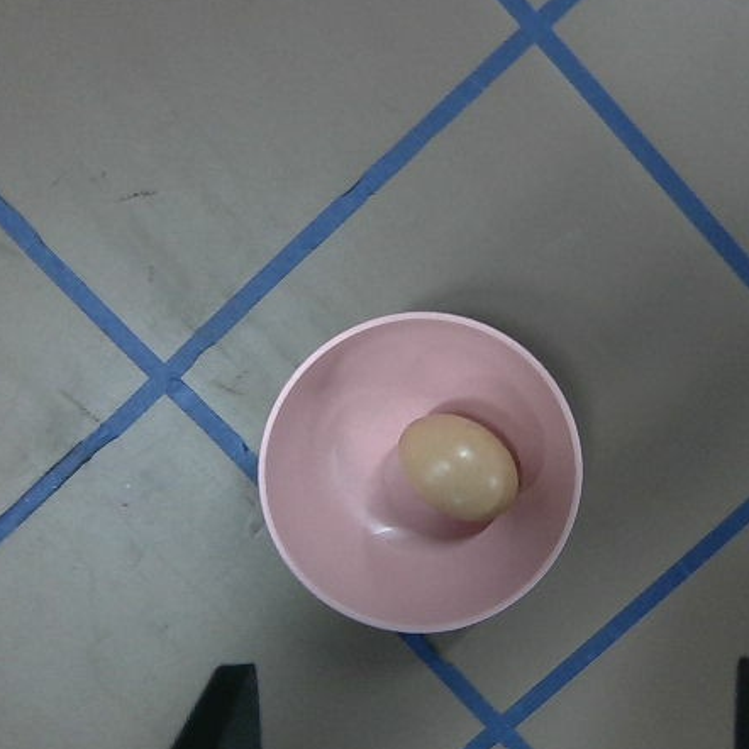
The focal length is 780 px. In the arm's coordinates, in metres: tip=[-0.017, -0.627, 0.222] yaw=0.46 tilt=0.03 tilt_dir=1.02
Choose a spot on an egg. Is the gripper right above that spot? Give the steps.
Egg: at (461, 470)
Where the gripper would land: (448, 488)
Gap right in the image ≈ 0.006 m
Gap up in the image ≈ 0.008 m
Image right, in the arm's axes = (cos(yaw), sin(yaw)) = (cos(0.46), sin(0.46)) = (0.896, 0.444)
Image up, in the arm's axes = (-sin(yaw), cos(yaw)) = (-0.444, 0.896)
Move = gap right * image right + gap up * image up = 0.006 * (0.896, 0.444) + 0.008 * (-0.444, 0.896) = (0.002, 0.010) m
Target = tip + move = (-0.017, -0.627) + (0.002, 0.010) = (-0.015, -0.617) m
Distance to move = sqrt(0.002^2 + 0.010^2) = 0.010 m
Lined up (within 0.02 m)? 0.010 < 0.02, so yes
